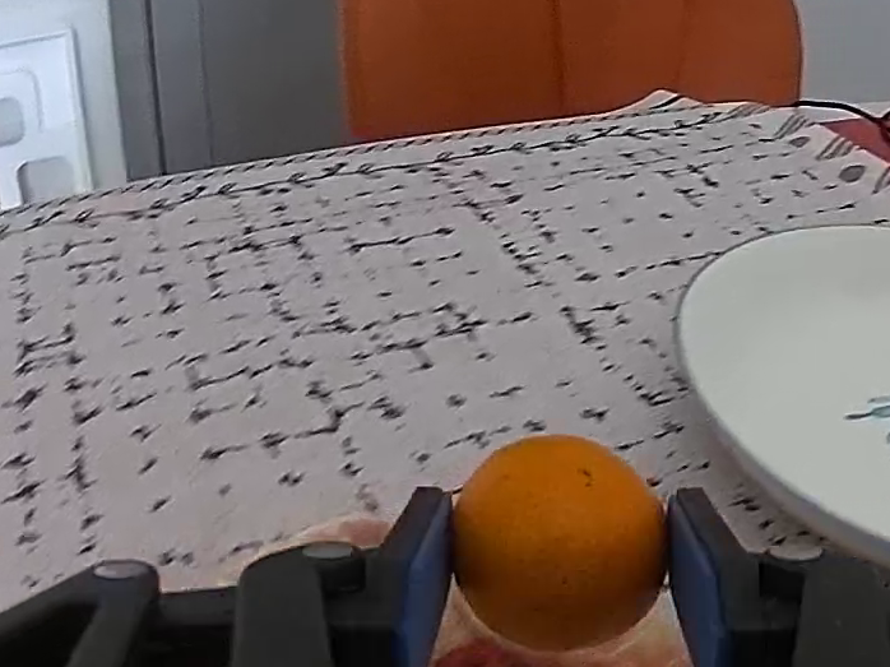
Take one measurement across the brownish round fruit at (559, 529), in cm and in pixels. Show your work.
Actual size: about 3.3 cm
Edges: (559, 436), (559, 649)
Size in the image = 649 - 436 = 213 px
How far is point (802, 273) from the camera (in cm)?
37.8
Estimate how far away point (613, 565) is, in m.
0.132
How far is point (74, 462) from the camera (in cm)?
28.5
